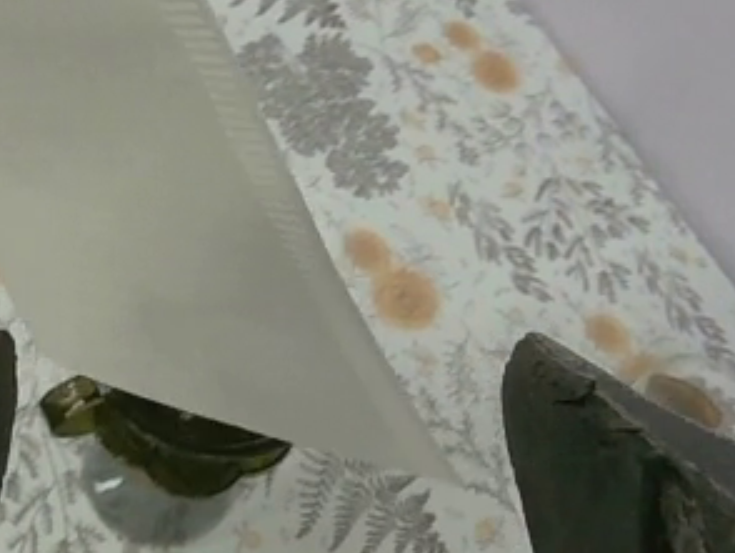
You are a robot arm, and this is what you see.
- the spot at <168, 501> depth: 0.54 metres.
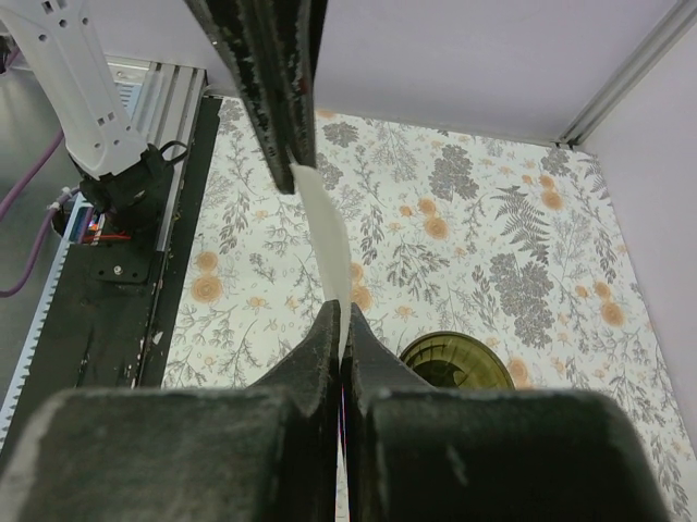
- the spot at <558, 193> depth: 0.76 metres.
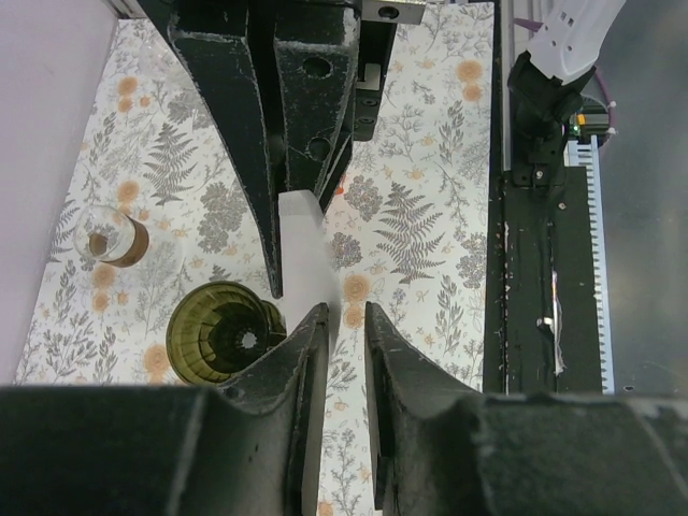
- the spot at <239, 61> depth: 0.11 metres.
